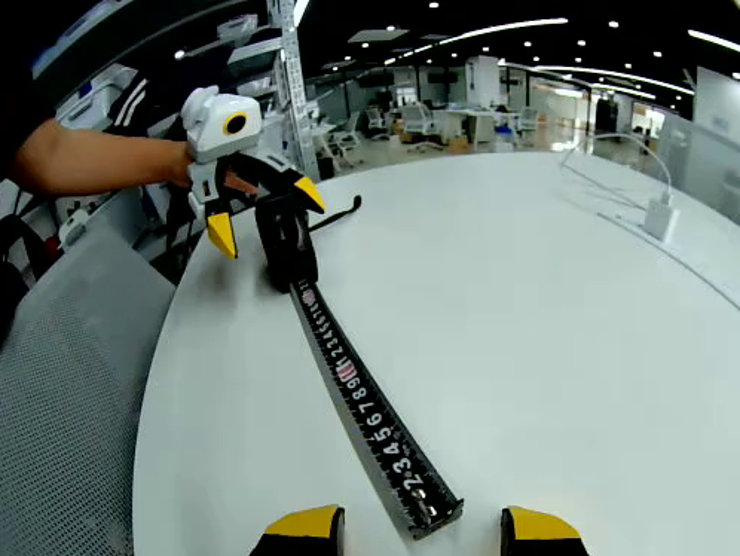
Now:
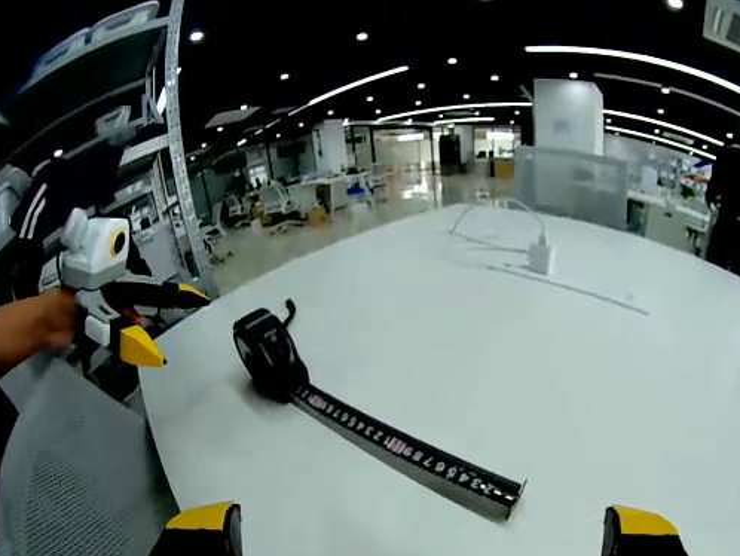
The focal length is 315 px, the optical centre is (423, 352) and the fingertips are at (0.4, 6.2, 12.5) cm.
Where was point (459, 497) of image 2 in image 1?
[372, 474]
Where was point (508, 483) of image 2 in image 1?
[442, 489]
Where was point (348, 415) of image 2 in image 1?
[324, 319]
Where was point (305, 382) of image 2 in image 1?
[311, 276]
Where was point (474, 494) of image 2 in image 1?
[387, 480]
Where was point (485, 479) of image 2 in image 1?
[416, 466]
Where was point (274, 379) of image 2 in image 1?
[279, 264]
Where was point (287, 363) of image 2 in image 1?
[295, 249]
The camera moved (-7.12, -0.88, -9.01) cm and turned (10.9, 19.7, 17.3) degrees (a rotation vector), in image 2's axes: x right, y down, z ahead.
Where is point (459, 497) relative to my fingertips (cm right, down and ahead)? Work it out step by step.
In image 1: (372, 474)
Lens distortion: small
Corrected for the turn = (372, 474) rotated by (-10.9, -19.7, -17.3) degrees = (298, 599)
Disparity in x = 298 - 459 = -161 px
Pixels from centre = 298 - 423 = -125 px
Depth = (focal length · move right - pixels from centre · move ahead) / disparity = (315 · (-7.12) - (-125) · (-9.01)) / (-161) = (-2242.8 - 1126.25) / (-161) = -3369.05 / (-161) = 20.9 cm
Right of the camera ≈ 2.6 cm
Down from the camera ≈ 10.4 cm
Offset = (right, down, depth) - fingertips = (2.6, 10.4, 20.9) - (0.4, 6.2, 12.5) = (2.2, 4.2, 8.4) cm
Would the fingertips close on that exact spot? no
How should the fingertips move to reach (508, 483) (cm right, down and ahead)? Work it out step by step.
In image 1: (442, 489)
Lens distortion: small
Corrected for the turn = (442, 489) rotated by (-10.9, -19.7, -17.3) degrees = (385, 574)
Disparity in x = 385 - 508 = -123 px
Pixels from centre = 385 - 423 = -38 px
Depth = (focal length · move right - pixels from centre · move ahead) / disparity = (315 · (-7.12) - (-38) · (-9.01)) / (-123) = (-2242.8 - 342.38) / (-123) = -2585.18 / (-123) = 21.0 cm
Right of the camera ≈ 6.2 cm
Down from the camera ≈ 9.5 cm
Offset = (right, down, depth) - fingertips = (6.2, 9.5, 21.0) - (0.4, 6.2, 12.5) = (5.8, 3.3, 8.5) cm
Would the fingertips close on that exact spot? no
